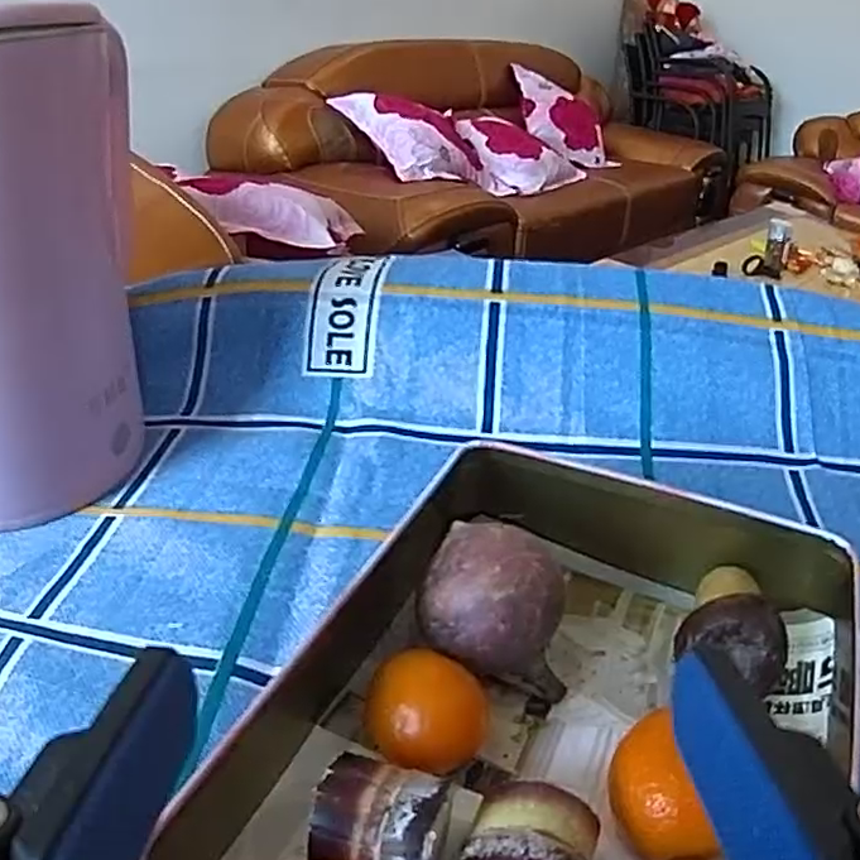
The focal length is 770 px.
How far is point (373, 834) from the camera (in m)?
0.166
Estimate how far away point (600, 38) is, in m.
3.739
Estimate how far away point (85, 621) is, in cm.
25.7
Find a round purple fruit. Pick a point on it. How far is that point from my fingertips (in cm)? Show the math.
Where the fingertips would meet: pixel (427, 657), depth ≈ 13.1 cm
Round purple fruit: pixel (490, 597), depth ≈ 22.0 cm
Forward = object depth - fingertip depth = 22.0 - 13.1 = 8.9 cm
Right of the fingertips ≈ 1.8 cm
Down from the fingertips ≈ 0.6 cm
Straight-line distance = √(forward² + right² + down²) = √(8.9² + 1.8² + 0.6²) = 9.1 cm
